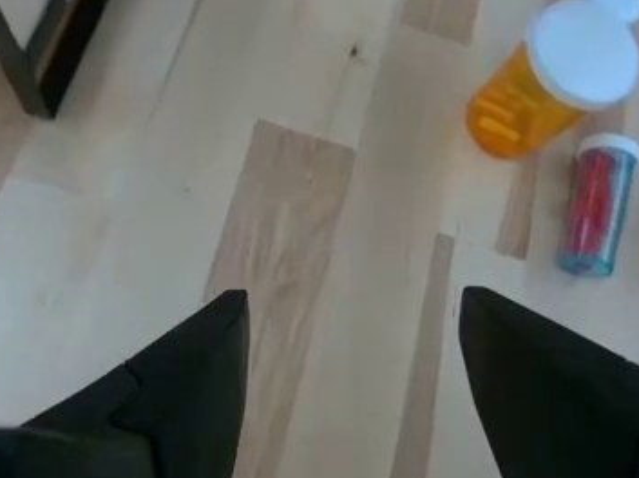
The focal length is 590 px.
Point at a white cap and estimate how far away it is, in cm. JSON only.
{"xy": [578, 38], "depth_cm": 22.3}
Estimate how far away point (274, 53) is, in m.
0.271
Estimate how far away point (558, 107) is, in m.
0.228
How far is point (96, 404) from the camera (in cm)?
6.4
